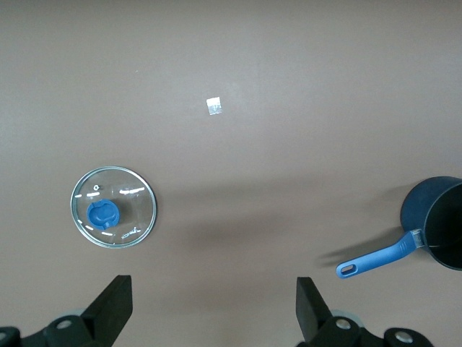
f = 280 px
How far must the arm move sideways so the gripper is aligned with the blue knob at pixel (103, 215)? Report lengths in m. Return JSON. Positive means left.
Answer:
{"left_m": 0.232}
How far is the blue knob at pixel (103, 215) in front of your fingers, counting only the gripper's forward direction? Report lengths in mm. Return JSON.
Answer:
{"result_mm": 351}
